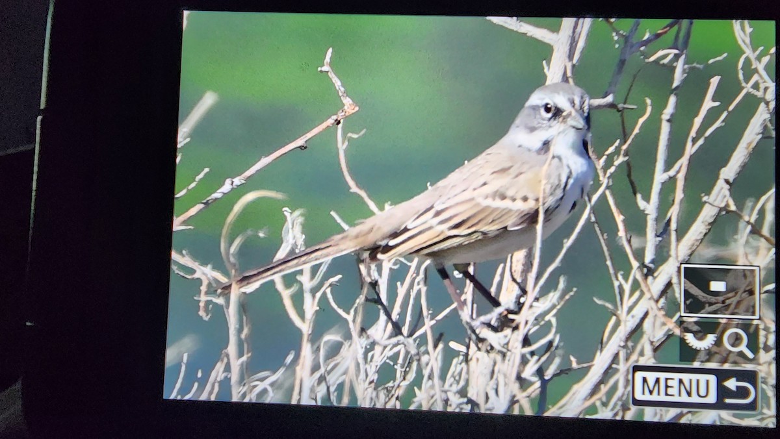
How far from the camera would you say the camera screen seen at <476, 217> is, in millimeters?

87 mm

